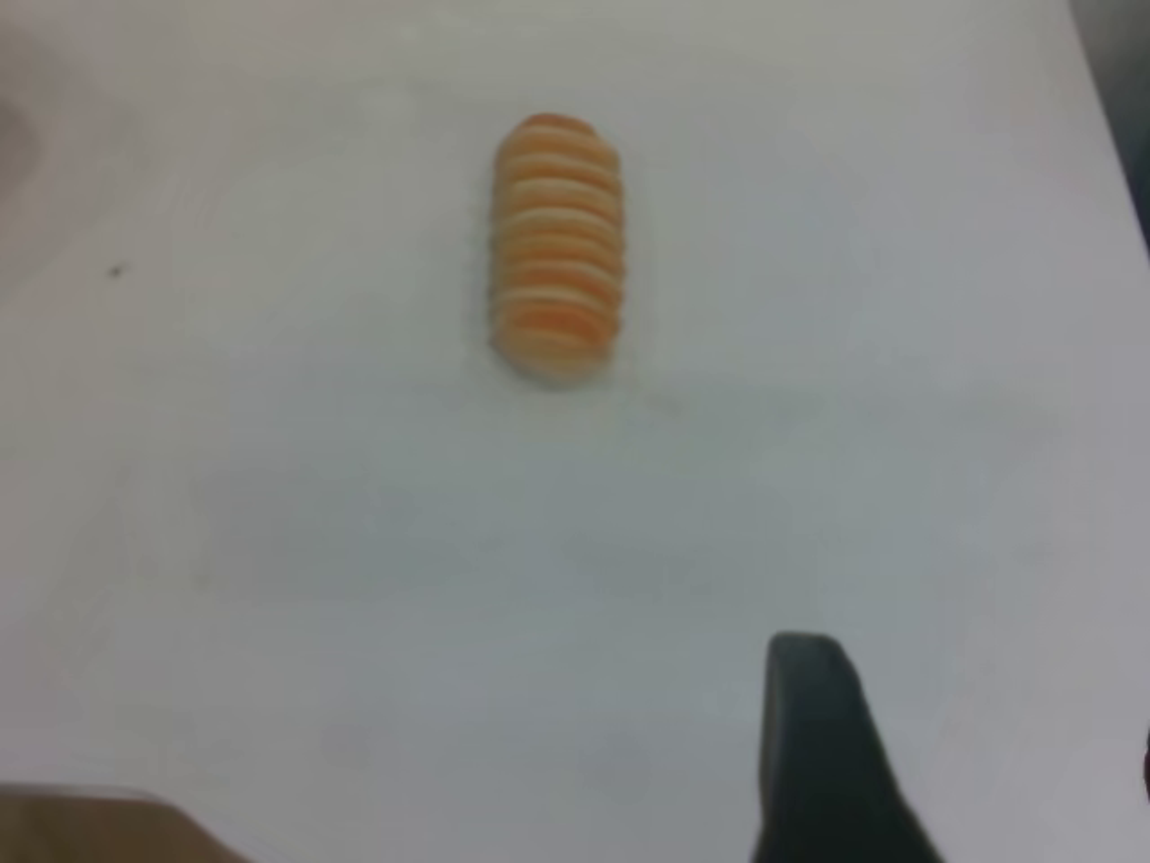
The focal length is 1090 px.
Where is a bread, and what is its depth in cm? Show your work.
Position in the image: (557, 247)
Edges: (491, 248), (624, 248)
Size in the image = 624 - 491 = 133 px
Physical size ≈ 6.2 cm
Depth = focal length * physical size / size in the image = 1090 * 6.2 / 133 = 50.8 cm
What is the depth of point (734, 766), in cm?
42.1
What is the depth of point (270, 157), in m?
0.570
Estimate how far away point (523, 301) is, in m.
0.479
